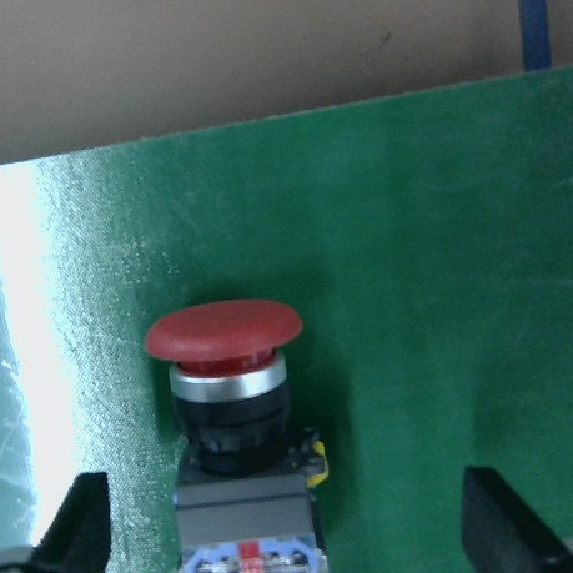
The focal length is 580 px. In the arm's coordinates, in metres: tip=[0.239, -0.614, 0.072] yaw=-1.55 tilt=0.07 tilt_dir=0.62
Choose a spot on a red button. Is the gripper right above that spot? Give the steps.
Red button: at (232, 336)
Spot straight below the gripper: (282, 482)
Offset right in the image ~ -0.012 m
Offset up in the image ~ 0.044 m
Image right, in the arm's axes = (cos(yaw), sin(yaw)) = (cos(-1.55), sin(-1.55)) = (0.021, -1.000)
Image up, in the arm's axes = (-sin(yaw), cos(yaw)) = (1.000, 0.021)
Move = offset right * image right + offset up * image up = -0.012 * (0.021, -1.000) + 0.044 * (1.000, 0.021) = (0.044, 0.013) m
Target = tip + move = (0.239, -0.614) + (0.044, 0.013) = (0.283, -0.601) m
Distance to move = sqrt(0.044**2 + 0.013**2) = 0.046 m
Lined up (within 0.02 m)? 0.046 >= 0.02, so no
